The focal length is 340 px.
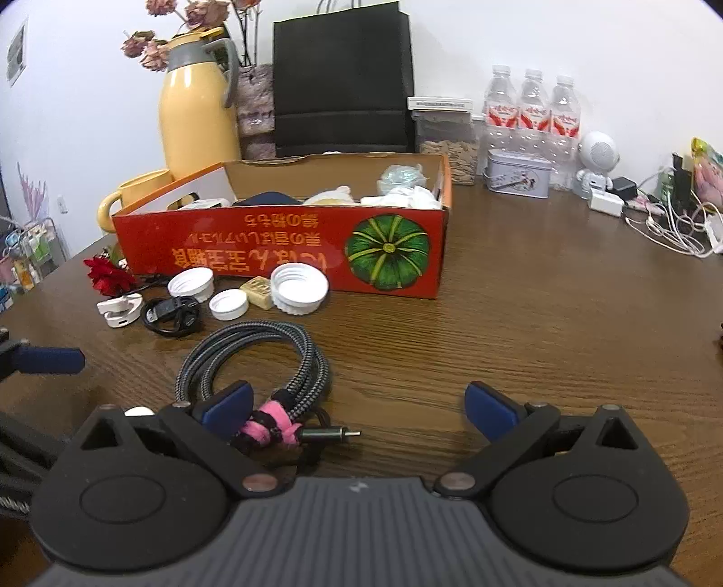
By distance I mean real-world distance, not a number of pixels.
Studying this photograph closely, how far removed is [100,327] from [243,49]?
58.7 cm

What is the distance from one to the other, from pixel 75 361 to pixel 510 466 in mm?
247

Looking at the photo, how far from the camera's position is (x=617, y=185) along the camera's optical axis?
48.1cm

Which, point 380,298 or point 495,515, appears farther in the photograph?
point 380,298

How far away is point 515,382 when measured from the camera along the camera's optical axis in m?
0.177

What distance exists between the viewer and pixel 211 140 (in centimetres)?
47.1

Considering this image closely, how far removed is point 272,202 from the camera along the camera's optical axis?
35.0 centimetres

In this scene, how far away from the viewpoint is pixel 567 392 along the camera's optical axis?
0.166 m

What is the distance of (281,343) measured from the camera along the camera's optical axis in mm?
215

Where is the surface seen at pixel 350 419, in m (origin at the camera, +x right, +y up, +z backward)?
(-0.005, -0.060, -0.165)

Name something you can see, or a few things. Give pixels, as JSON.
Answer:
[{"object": "braided cable", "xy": [253, 357]}, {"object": "pink tie", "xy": [279, 412]}]

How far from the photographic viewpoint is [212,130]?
46.3cm

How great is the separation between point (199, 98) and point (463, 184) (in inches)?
18.21

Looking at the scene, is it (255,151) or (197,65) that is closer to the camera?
(197,65)

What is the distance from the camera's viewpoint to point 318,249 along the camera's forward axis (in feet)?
0.795

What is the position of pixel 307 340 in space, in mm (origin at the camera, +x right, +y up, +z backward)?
(-30, -22, -190)

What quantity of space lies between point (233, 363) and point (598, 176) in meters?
0.655

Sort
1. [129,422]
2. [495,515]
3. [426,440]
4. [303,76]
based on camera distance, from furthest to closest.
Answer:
1. [303,76]
2. [426,440]
3. [129,422]
4. [495,515]
